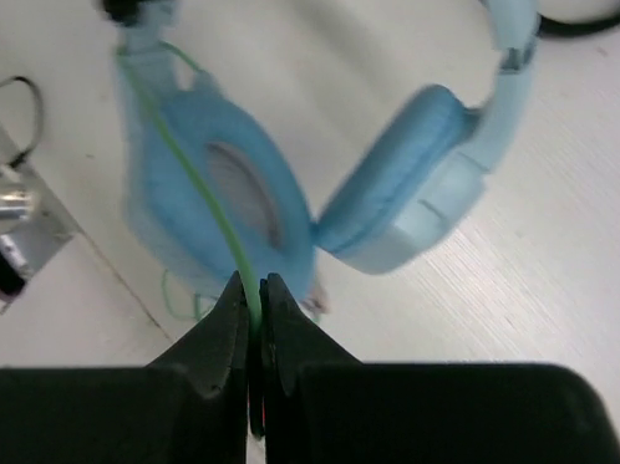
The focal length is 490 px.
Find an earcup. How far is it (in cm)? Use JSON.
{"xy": [433, 123], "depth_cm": 22.0}
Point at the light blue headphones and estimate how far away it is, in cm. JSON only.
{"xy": [420, 179], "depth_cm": 23.0}
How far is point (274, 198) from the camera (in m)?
0.27
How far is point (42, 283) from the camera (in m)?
0.54
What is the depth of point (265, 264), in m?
0.25
